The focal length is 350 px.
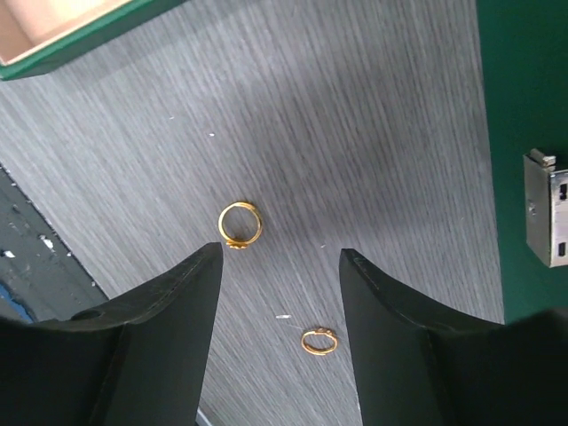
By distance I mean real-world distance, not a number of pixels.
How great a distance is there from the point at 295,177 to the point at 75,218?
11.8 centimetres

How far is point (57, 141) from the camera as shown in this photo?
161 mm

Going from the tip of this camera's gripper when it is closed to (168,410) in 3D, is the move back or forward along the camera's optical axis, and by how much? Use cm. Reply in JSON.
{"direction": "back", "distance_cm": 6.5}

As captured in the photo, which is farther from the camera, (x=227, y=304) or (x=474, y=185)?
(x=227, y=304)

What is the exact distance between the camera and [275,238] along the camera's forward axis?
17.6 cm

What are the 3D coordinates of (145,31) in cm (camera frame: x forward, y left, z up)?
(13.5, 5.5, 7.1)

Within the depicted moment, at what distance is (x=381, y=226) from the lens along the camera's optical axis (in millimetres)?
167

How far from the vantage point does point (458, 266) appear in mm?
174

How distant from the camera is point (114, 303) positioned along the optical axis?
83 millimetres

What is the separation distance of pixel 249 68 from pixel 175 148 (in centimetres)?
5.0

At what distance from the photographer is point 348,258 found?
0.127 meters

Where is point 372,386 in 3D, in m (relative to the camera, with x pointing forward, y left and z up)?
(0.093, -0.023, -0.047)

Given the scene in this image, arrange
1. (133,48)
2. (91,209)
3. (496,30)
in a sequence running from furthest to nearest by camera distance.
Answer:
(91,209) → (133,48) → (496,30)

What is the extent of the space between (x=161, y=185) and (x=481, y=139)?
0.472 feet

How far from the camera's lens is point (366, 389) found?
100 millimetres

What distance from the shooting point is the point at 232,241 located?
174 millimetres

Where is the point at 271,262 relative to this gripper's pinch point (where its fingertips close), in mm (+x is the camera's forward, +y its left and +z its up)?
(34, 5, -8)

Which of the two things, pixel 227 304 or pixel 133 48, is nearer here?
pixel 133 48

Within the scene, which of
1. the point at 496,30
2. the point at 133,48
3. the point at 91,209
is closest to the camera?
the point at 496,30

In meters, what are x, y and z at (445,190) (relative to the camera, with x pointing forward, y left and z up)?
(0.155, -0.072, 0.010)

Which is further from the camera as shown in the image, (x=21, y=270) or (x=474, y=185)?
(x=21, y=270)

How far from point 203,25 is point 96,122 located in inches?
2.60

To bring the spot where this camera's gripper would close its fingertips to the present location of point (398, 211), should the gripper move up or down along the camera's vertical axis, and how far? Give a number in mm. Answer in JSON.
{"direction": "up", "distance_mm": 18}

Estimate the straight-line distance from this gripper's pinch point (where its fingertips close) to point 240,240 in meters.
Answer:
0.036

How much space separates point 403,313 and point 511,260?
0.107m

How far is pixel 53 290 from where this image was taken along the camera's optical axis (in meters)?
0.208

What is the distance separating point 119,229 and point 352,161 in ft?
0.409
